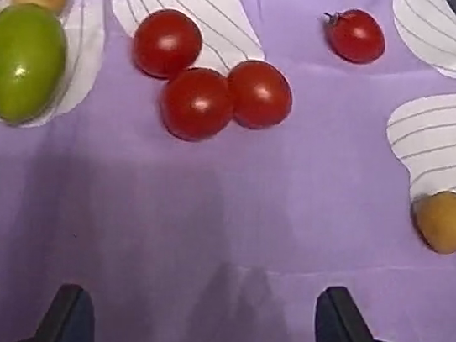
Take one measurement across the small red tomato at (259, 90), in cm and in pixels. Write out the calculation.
Real size ≈ 2.7 cm
Edges: (254, 61), (267, 127)
Size in pixels = √((267 − 254)² + (127 − 61)²) = 67 px
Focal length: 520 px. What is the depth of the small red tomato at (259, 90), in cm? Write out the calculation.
Depth = focal length × real size ÷ size in pixels = 520 × 2.7 ÷ 67 = 21.0 cm
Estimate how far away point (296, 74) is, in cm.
24.9
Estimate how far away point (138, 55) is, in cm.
20.4
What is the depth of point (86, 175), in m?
0.18
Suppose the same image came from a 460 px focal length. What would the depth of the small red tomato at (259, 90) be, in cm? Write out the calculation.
Depth = focal length × real size ÷ size in pixels = 460 × 2.7 ÷ 67 = 18.5 cm
